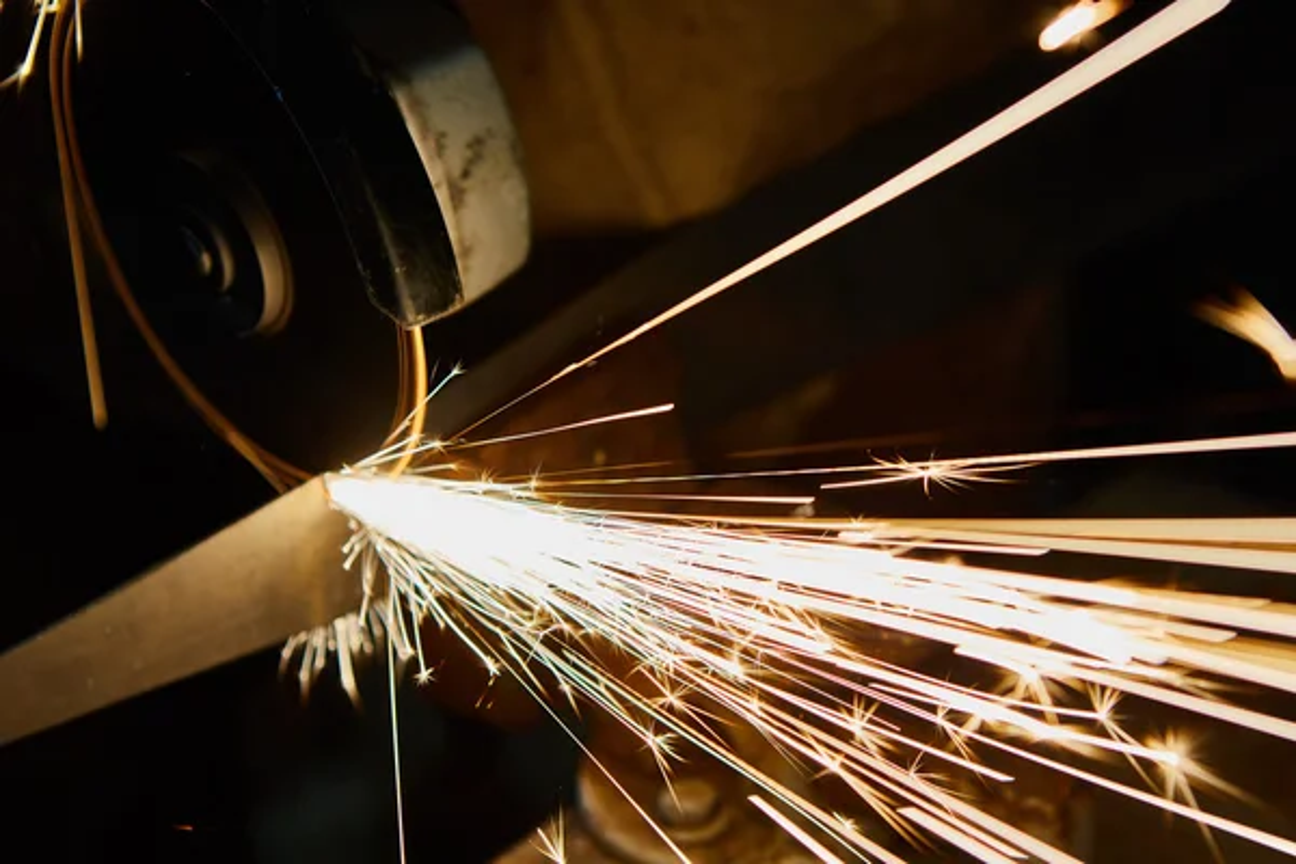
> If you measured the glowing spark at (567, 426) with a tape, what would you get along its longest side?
Physically, the glowing spark at (567, 426) is about 5 centimeters in length.
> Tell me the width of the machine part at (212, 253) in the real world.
The width of the machine part at (212, 253) is 4 centimeters.
